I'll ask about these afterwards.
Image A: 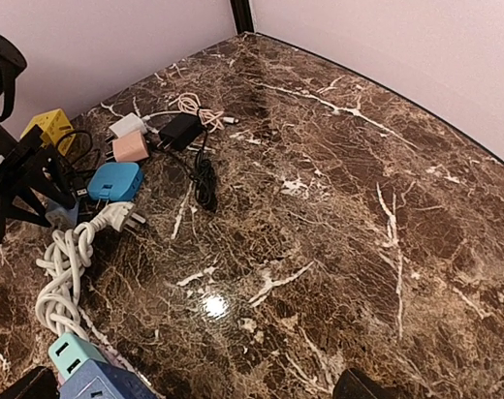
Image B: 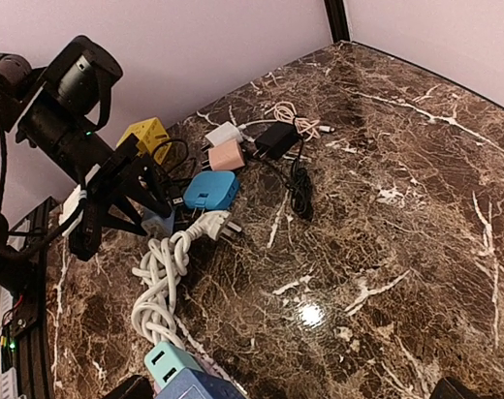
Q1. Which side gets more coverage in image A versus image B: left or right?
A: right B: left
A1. A

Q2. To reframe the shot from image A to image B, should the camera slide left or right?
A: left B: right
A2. A

